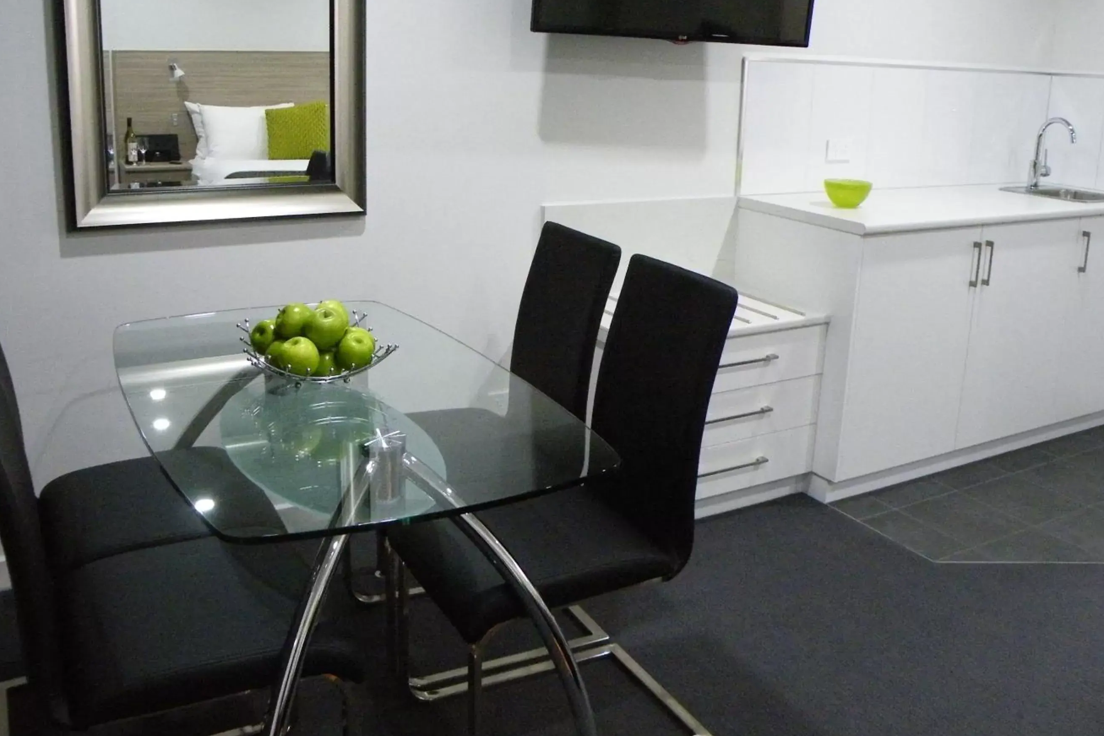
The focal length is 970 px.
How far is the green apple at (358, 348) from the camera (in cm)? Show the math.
Opposite edges: (355, 326), (355, 368)
True size ~ 8.5 cm
Apparent size = 368 - 326 = 42 px
Depth = focal length * true size / apparent size = 970 * 8.5 / 42 = 196.3 cm
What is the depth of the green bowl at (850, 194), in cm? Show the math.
Opposite edges: (824, 187), (871, 187)
True size ~ 15.8 cm
Apparent size = 871 - 824 = 47 px
Depth = focal length * true size / apparent size = 970 * 15.8 / 47 = 326.1 cm
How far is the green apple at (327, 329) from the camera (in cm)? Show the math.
Opposite edges: (342, 306), (318, 349)
True size ~ 9.9 cm
Apparent size = sqrt((342 - 318)**2 + (349 - 306)**2) = 49 px
Depth = focal length * true size / apparent size = 970 * 9.9 / 49 = 196.0 cm
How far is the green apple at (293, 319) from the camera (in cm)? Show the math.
Opposite edges: (275, 319), (310, 319)
True size ~ 7.0 cm
Apparent size = 310 - 275 = 35 px
Depth = focal length * true size / apparent size = 970 * 7.0 / 35 = 194.0 cm
